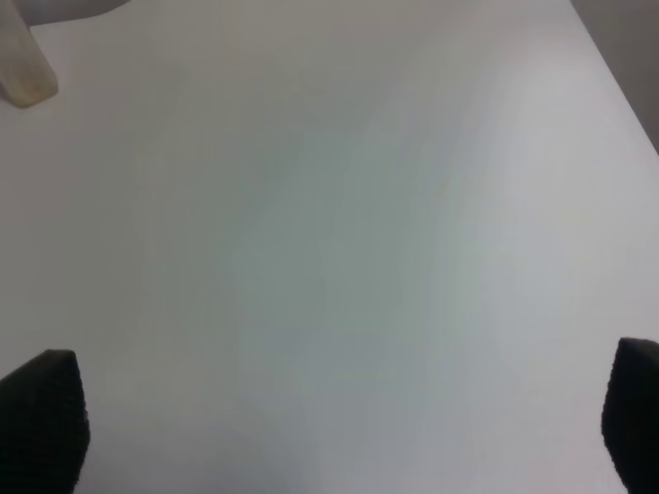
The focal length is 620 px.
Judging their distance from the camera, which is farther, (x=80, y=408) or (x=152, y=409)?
(x=152, y=409)

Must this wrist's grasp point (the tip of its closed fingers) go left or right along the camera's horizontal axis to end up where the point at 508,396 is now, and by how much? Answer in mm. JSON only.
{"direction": "right", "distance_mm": 89}

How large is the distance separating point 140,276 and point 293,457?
15.5cm

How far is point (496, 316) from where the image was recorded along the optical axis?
0.355 m

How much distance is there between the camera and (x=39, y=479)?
0.102m

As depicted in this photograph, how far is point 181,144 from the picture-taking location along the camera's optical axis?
46.7 centimetres

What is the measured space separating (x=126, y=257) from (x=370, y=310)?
163mm

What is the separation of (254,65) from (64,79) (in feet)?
0.531

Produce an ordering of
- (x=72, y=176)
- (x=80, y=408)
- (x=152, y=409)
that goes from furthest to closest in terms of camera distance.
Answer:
1. (x=72, y=176)
2. (x=152, y=409)
3. (x=80, y=408)

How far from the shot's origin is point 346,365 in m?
0.342

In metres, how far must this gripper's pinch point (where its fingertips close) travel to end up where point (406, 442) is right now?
0.207

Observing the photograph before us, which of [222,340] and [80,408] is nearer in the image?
[80,408]

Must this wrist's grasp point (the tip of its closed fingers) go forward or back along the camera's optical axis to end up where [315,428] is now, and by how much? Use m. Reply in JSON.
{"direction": "forward", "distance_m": 0.202}

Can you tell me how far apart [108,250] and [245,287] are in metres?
0.099

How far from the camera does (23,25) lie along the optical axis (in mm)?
486

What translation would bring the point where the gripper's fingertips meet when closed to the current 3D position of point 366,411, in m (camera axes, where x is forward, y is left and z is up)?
(0.205, -0.016, -0.053)

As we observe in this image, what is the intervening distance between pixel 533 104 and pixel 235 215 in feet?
0.777

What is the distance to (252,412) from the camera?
329 mm

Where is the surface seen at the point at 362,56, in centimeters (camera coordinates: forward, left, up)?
(52.0, -3.0, 16.3)

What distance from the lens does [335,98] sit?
0.489 metres

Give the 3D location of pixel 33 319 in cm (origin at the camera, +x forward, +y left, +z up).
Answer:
(37.8, 17.7, -4.1)

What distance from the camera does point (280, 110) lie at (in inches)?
19.05

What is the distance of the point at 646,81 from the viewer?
0.520 meters

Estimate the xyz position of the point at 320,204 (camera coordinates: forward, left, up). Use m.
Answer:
(0.419, 0.004, 0.032)

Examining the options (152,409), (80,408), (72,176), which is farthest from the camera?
(72,176)

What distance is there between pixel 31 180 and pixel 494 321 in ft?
1.109

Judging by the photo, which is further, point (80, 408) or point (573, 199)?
point (573, 199)
